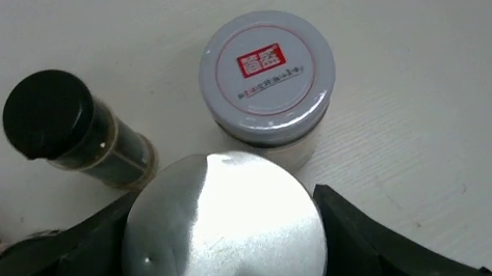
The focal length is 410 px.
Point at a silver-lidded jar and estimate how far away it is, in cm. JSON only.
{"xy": [224, 251], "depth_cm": 10.3}
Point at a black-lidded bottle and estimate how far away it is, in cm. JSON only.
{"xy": [54, 121], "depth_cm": 17.3}
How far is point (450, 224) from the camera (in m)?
0.25
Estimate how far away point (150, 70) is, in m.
0.29
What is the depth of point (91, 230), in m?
0.10
